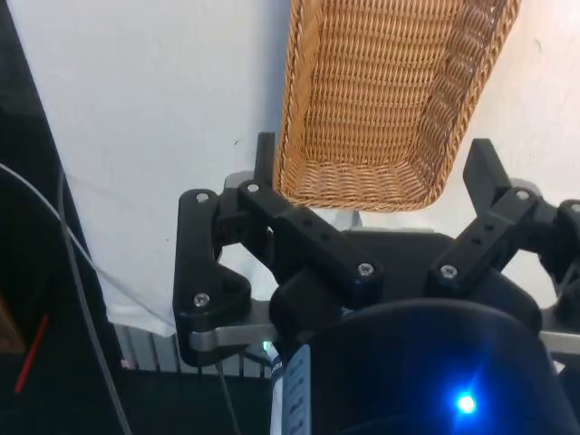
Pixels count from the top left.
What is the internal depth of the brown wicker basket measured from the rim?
2.1 inches
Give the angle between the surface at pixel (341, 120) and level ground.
2°
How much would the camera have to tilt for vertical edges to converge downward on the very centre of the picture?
45°
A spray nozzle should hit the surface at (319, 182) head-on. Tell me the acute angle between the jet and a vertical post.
77°
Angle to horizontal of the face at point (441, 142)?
71°
